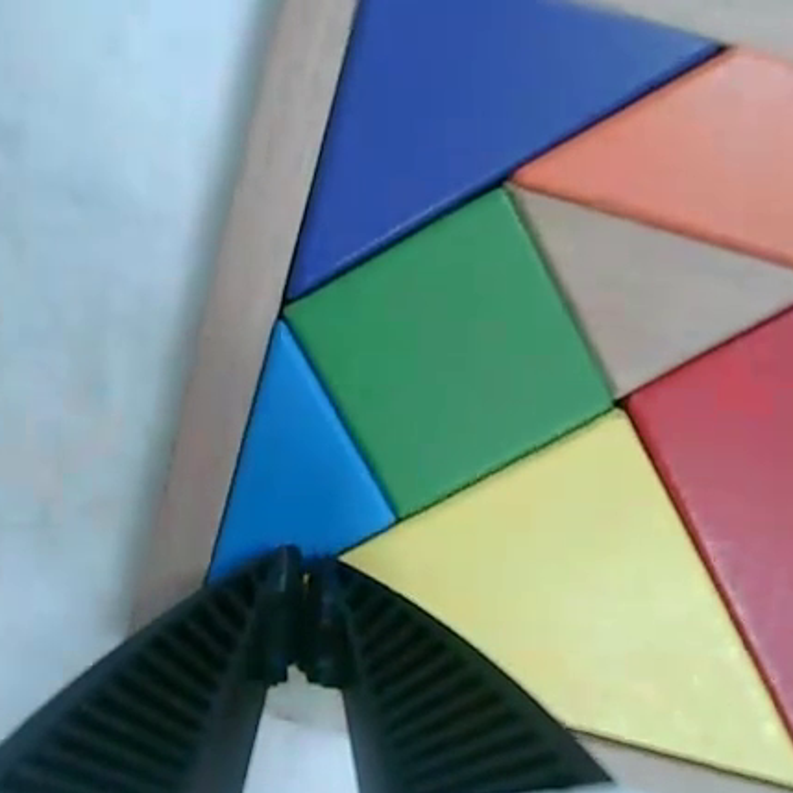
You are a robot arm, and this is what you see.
Prompt: Claim one: the green square sits left of the small light blue triangle at x=287, y=470. Claim two: the green square sits right of the small light blue triangle at x=287, y=470. Which claim is true, the second claim or the first claim?
Response: The second claim

Prompt: Counting items across the picture from one side, which side, left or right, should you count from for the green square to be counted before the plain wooden triangle at x=653, y=287?
Response: Left

Prompt: To push the red triangle at x=792, y=481 away from the small light blue triangle at x=287, y=470, should I put my hand on the right or left side of the red triangle at x=792, y=481, as seen from the camera?
Response: Left

Prompt: In a frame centered on the red triangle at x=792, y=481 with image x pointing right, is the x coordinate of the dark blue triangle at x=457, y=109 positive or negative?
Response: Negative

Prompt: If the camera pans left, does the square wooden tray at x=220, y=333 leave the frame earlier or later than whatever is at the centre right now?
Response: Later

